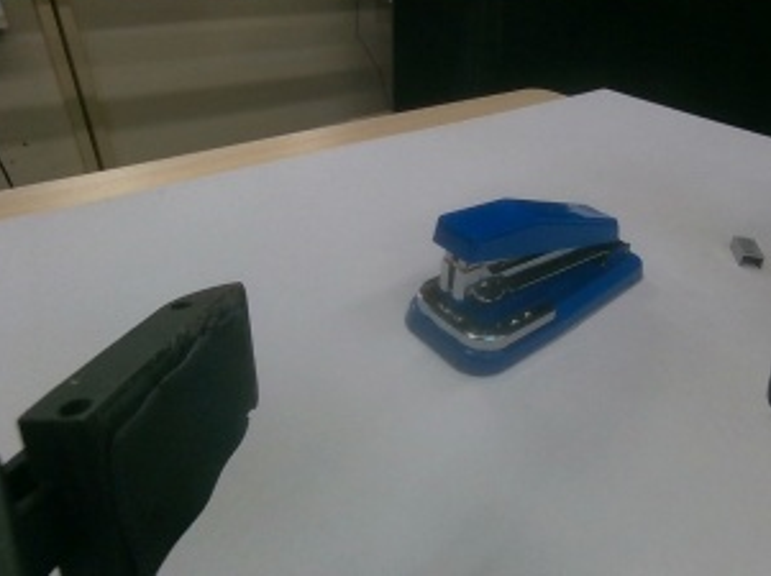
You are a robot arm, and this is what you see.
Prompt: Which is nearer in depth, the blue stapler at pixel x=539, y=262 or the small grey block at pixel x=746, y=249?
Response: The blue stapler is closer.

Prompt: Is the blue stapler at pixel x=539, y=262's width bigger than 200 mm? Return a boolean.
Response: False

Prompt: Length of the blue stapler at pixel x=539, y=262 (millimeters)? Roughly is fine.
Response: 110 mm, roughly.

